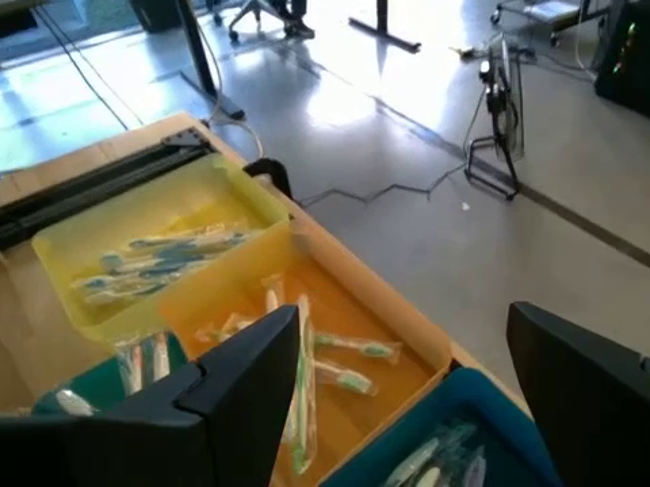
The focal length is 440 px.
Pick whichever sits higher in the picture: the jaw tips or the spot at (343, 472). the jaw tips
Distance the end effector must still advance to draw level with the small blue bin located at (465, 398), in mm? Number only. 225
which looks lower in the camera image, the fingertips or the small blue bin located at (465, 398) the small blue bin located at (465, 398)
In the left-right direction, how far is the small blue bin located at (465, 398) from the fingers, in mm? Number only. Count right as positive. 75
